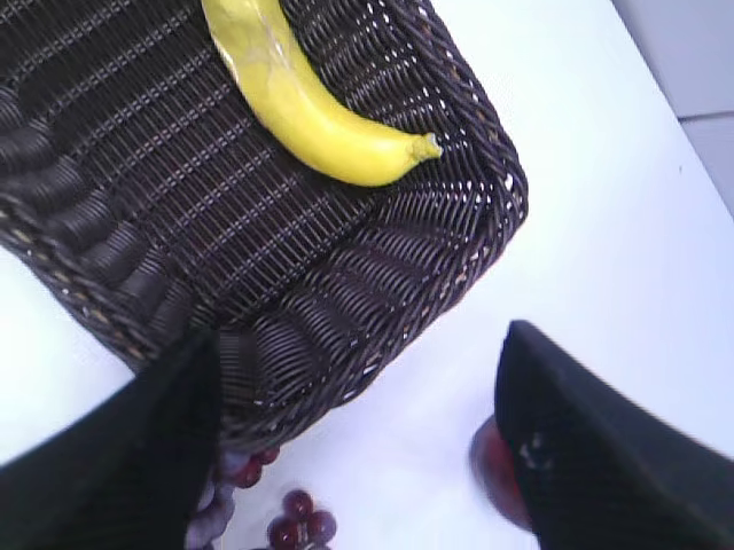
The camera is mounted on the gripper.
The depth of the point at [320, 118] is 26.0 centimeters.
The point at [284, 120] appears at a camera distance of 26.3 centimeters.
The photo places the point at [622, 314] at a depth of 36.5 centimeters.
